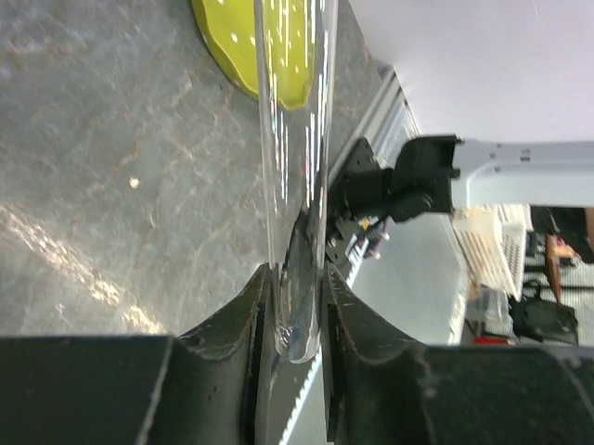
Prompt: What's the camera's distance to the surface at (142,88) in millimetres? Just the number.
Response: 281

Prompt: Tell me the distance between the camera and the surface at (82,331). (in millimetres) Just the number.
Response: 236

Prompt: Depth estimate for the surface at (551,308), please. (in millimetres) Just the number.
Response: 3399

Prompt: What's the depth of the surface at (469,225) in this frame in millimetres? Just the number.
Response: 834

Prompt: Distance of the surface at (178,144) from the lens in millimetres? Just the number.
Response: 303

